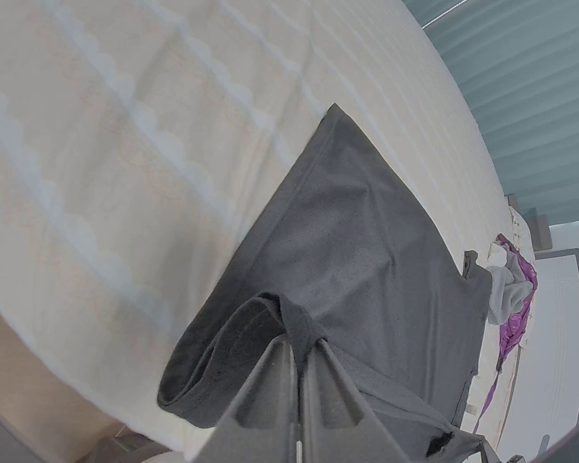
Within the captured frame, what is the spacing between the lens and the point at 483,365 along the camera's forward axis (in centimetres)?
44.1

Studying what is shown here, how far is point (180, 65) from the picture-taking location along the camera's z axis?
0.466 ft

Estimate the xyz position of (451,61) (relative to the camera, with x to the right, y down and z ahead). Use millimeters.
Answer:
(948, -993, 949)

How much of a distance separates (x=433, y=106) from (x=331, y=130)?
17.90 inches

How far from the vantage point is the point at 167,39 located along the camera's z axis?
136mm

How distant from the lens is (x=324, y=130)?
20.3 cm

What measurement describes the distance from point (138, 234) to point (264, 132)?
0.119 metres

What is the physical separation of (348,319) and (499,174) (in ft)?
6.074

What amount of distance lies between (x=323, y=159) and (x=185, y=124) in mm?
117

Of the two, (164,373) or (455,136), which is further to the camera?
(455,136)

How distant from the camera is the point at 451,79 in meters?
0.761

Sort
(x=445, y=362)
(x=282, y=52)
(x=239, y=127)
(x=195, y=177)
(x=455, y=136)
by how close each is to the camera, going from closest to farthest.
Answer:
(x=195, y=177)
(x=239, y=127)
(x=282, y=52)
(x=445, y=362)
(x=455, y=136)

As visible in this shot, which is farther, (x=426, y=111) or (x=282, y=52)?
(x=426, y=111)

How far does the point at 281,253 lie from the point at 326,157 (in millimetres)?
99

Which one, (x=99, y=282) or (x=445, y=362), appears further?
(x=445, y=362)

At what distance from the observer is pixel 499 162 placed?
117.2cm

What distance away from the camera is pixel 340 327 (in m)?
0.179

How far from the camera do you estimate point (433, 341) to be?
27.1cm

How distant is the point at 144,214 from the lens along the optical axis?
0.124 m

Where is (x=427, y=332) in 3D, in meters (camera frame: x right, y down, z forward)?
(0.186, 0.139, 0.267)

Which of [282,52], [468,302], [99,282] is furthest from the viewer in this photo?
[468,302]

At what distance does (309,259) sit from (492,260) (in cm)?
64.2

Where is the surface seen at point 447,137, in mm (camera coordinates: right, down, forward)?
(391, -231, 467)
